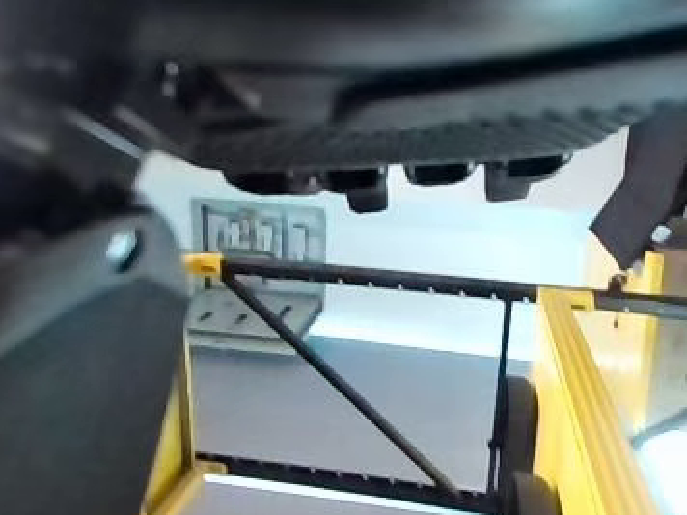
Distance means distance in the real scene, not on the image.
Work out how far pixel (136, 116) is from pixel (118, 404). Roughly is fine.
That's roughly 3 cm.

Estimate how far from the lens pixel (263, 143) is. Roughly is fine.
I'd say 7 cm.

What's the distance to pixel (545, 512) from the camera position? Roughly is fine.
Looks like 58 cm.

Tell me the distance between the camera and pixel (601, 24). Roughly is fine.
That's 5 cm.

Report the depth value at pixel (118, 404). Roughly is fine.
Depth: 6 cm.

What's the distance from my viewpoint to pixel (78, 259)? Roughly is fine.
Around 5 cm.

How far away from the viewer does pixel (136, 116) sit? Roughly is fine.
Around 6 cm.

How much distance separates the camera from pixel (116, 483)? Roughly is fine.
6 cm from the camera.

